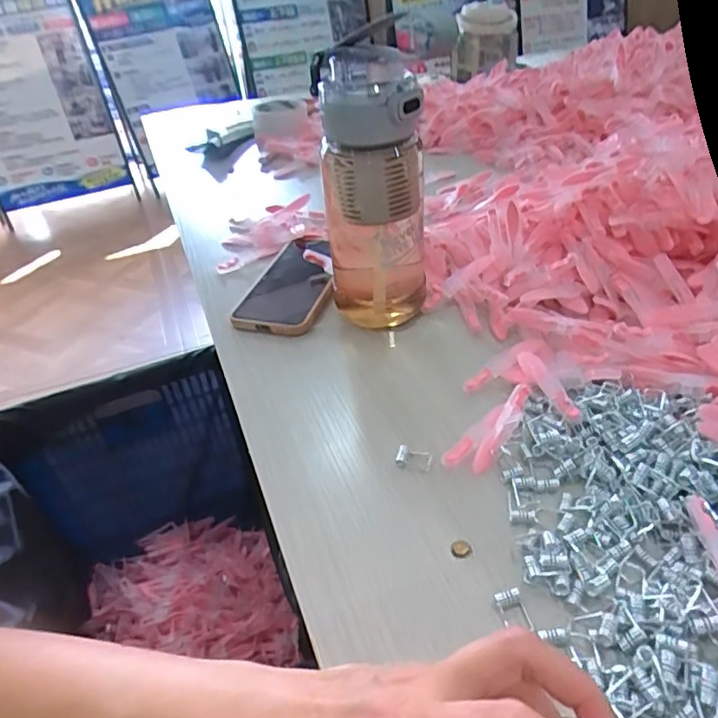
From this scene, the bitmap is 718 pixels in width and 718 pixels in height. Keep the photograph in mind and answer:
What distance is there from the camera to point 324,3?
1.510 metres

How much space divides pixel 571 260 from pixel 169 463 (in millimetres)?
933

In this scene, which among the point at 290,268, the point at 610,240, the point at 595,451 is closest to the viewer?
the point at 595,451

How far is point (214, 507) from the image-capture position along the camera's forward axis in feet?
4.028

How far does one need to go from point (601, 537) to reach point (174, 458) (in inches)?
38.72

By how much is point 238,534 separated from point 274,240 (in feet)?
2.340

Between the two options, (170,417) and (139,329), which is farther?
(139,329)

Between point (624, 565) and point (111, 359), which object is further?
point (111, 359)

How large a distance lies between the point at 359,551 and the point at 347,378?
0.156 meters

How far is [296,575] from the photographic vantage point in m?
0.323

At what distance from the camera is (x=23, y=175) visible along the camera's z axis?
214.2 centimetres

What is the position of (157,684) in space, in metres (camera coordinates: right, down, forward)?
(-0.089, 0.144, 0.247)

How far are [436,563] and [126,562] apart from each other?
3.105 ft

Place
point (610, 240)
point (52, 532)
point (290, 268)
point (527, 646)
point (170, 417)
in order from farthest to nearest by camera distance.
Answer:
1. point (170, 417)
2. point (52, 532)
3. point (290, 268)
4. point (610, 240)
5. point (527, 646)

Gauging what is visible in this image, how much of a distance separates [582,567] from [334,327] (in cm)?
28.9

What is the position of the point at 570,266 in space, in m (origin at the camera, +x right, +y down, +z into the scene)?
(0.178, -0.078, 0.467)

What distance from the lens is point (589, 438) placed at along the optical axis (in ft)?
1.173

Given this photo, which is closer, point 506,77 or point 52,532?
point 506,77

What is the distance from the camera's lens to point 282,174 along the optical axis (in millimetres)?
803

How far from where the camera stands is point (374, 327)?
0.498 m

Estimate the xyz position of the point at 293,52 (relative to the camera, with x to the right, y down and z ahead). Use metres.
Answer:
(-0.219, -1.033, 1.898)

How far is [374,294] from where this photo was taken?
0.497 m

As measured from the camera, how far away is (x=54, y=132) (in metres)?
2.169
